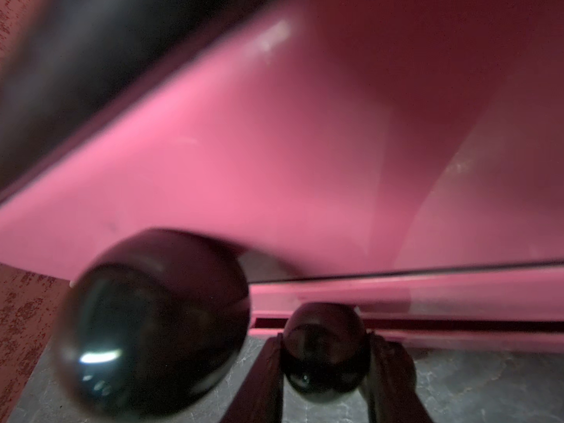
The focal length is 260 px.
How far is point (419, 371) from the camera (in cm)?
15.2
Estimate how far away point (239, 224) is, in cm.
5.8
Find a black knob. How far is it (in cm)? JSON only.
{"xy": [325, 357], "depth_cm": 8.0}
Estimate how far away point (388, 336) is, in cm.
10.8
